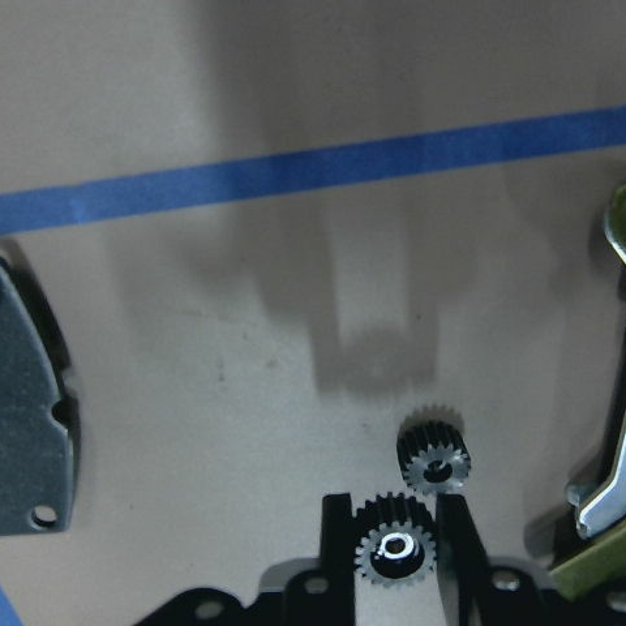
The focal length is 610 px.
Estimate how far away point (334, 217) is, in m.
0.155
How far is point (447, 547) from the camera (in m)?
0.133
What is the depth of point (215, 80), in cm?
13.5
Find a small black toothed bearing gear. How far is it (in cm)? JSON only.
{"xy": [397, 548], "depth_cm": 15.8}
